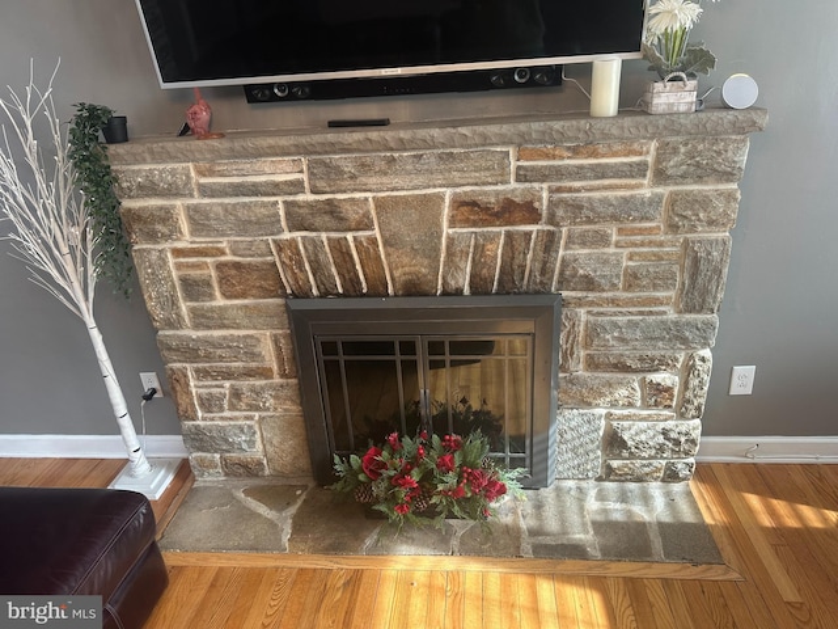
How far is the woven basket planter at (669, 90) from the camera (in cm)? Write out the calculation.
Endpoints: (641, 99), (697, 99)
Actual span ≈ 15.9 cm
Span in the image = 697 - 641 = 56 px
Focal length ≈ 590 px
Distance = focal length · actual span / span in the image = 590 · 15.9 / 56 = 167.5 cm
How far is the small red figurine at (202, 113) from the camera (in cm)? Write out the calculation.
Endpoints: (194, 88), (217, 138)
Actual span ≈ 17.0 cm
Span in the image = √((217 - 194)² + (138 - 88)²) = 55 px
Distance = focal length · actual span / span in the image = 590 · 17.0 / 55 = 182.4 cm
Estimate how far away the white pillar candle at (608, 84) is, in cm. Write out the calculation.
Endpoints: (607, 59), (603, 117)
Actual span ≈ 16.6 cm
Span in the image = √((607 - 603)² + (117 - 59)²) = 58 px
Distance = focal length · actual span / span in the image = 590 · 16.6 / 58 = 168.9 cm
